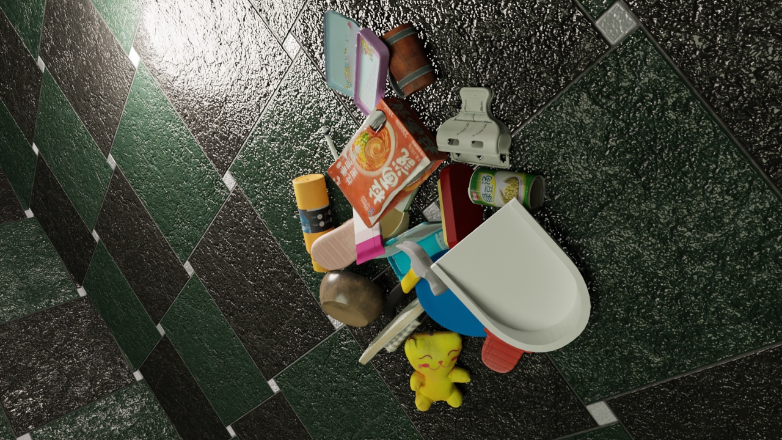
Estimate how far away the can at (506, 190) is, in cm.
99.5
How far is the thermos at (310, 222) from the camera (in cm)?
136.1
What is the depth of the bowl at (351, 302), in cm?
132.2
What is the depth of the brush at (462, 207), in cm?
103.7
